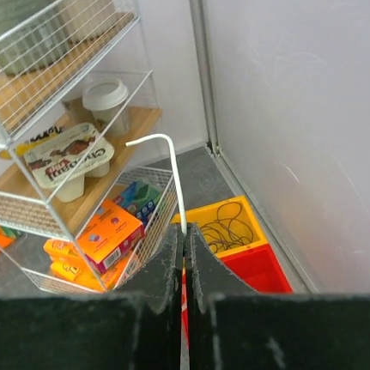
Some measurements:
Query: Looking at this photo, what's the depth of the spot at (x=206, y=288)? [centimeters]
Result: Approximately 7.9 centimeters.
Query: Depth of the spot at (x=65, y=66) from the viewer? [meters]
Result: Approximately 0.400 meters.
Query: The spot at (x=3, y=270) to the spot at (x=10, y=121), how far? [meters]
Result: Approximately 0.513 meters.
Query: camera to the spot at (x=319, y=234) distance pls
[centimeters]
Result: Approximately 53.4 centimeters.
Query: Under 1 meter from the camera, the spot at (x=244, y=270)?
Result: Yes.
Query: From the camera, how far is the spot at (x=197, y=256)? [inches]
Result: Approximately 4.0 inches.
